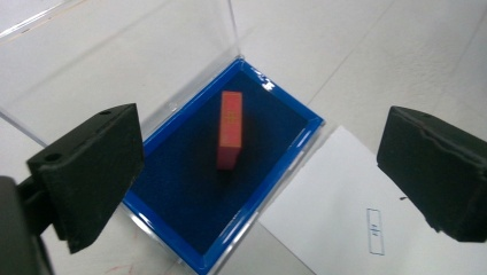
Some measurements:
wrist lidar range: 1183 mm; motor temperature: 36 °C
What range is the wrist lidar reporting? The wrist lidar is reporting a range of 1183 mm.
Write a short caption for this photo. Robot gripper above a block in a tray
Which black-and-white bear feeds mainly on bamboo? The giant panda
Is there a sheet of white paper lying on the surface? Yes, a sheet of white paper is lying on the surface.
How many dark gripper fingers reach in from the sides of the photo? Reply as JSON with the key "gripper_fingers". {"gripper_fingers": 2}
What's the grasp width for the red block at [230, 131], in millimetres? Return JSON. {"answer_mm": 12}
